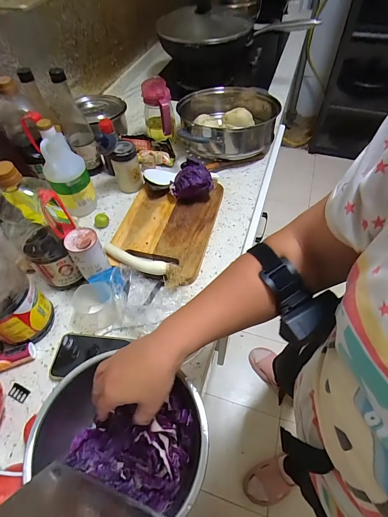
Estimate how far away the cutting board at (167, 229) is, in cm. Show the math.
Endpoints: (223, 187), (167, 285)
Real size ≈ 25.8 cm
Apparent size = sqrt((223 - 167)^2 + (285 - 187)^2) = 113 px
Focal length ≈ 290 px
Distance = focal length * real size / apparent size = 290 * 25.8 / 113 = 66.2 cm
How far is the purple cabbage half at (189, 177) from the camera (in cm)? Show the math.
Endpoints: (170, 185), (213, 185)
Real size ≈ 10.1 cm
Apparent size = 213 - 170 = 43 px
Distance = focal length * real size / apparent size = 290 * 10.1 / 43 = 68.1 cm
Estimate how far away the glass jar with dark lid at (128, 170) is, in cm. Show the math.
Endpoints: (119, 140), (133, 193)
Real size ≈ 13.9 cm
Apparent size = sqrt((133 - 119)^2 + (193 - 140)^2) = 55 px
Distance = focal length * real size / apparent size = 290 * 13.9 / 55 = 73.3 cm
